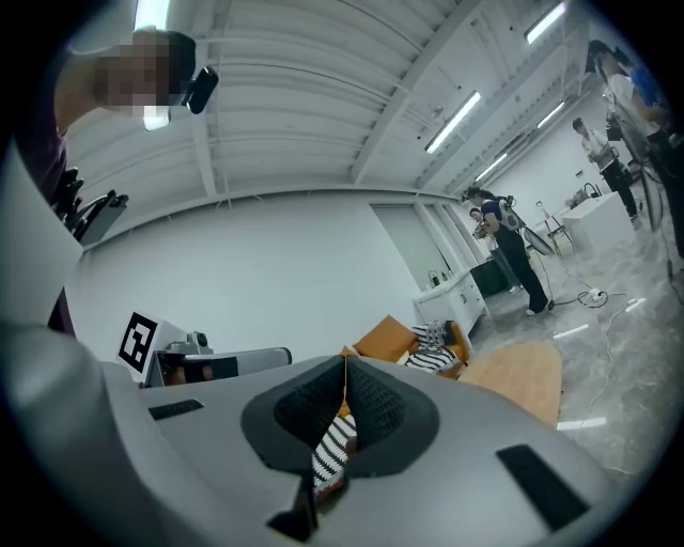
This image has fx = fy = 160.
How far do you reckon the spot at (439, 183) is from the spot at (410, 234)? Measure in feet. Approximately 8 ft.
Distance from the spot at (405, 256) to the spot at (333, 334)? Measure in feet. Approximately 7 ft.
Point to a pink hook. I can't answer that: there isn't a pink hook in the photo.
